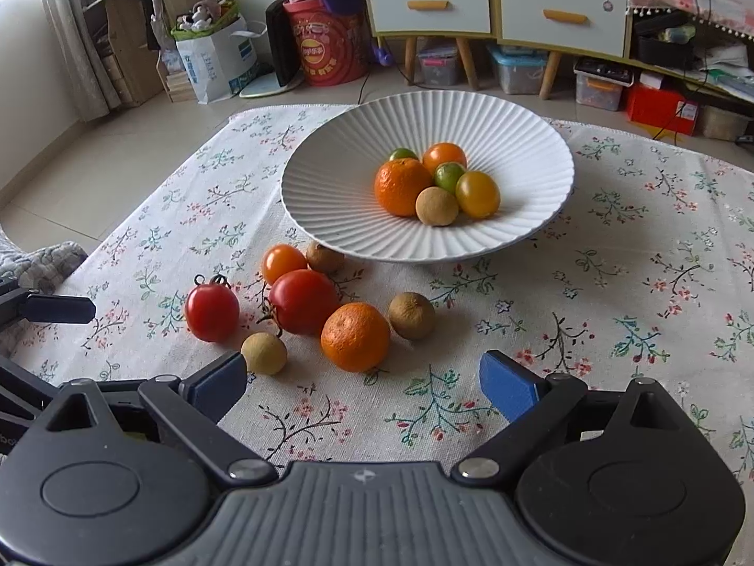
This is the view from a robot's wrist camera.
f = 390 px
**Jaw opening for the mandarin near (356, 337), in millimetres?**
36

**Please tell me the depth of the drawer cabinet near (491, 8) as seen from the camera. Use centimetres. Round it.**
86

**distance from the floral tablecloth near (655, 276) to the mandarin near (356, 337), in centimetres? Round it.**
20

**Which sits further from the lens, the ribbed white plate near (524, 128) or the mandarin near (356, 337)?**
ribbed white plate

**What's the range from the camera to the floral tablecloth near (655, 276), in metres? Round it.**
0.21

